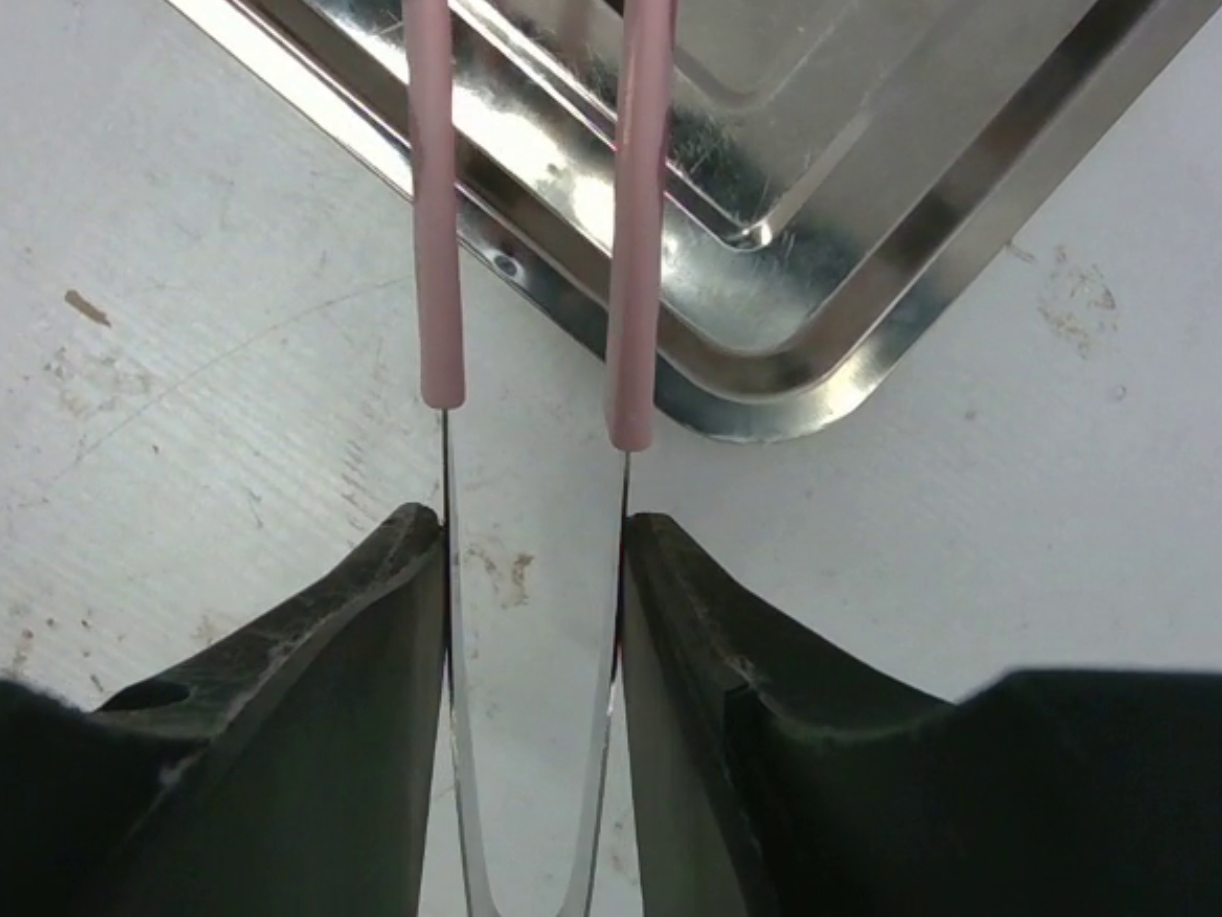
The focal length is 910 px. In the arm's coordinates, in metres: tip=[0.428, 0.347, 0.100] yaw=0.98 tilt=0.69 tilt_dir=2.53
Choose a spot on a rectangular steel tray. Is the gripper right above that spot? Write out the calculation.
Rectangular steel tray: pixel (923, 53)
Going straight down, the gripper lands at: (530, 426)
Offset right in the image ≈ 0.094 m
Offset up in the image ≈ 0.091 m
Image right, in the arm's axes = (cos(yaw), sin(yaw)) = (cos(0.98), sin(0.98)) = (0.557, 0.830)
Image up, in the arm's axes = (-sin(yaw), cos(yaw)) = (-0.830, 0.557)
Move = offset right × image right + offset up × image up = 0.094 × (0.557, 0.830) + 0.091 × (-0.830, 0.557) = (-0.023, 0.129) m
New position = tip + move = (0.428, 0.347) + (-0.023, 0.129) = (0.405, 0.476) m
Length of the move = √((-0.023)² + 0.129²) = 0.131 m
Lined up (within 0.02 m)? 0.131 ≥ 0.02, so no
